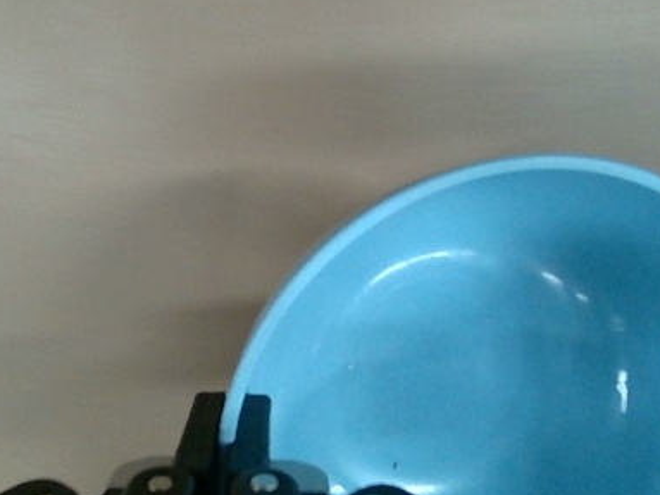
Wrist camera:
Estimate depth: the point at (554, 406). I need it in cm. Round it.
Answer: 19 cm
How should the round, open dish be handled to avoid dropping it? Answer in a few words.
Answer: Grip the rim firmly, keep level
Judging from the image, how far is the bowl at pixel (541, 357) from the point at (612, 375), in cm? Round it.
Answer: 2 cm
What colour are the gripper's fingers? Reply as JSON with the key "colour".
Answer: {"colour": "black"}
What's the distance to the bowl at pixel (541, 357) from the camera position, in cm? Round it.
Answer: 19 cm
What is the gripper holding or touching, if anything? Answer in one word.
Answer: Bowl
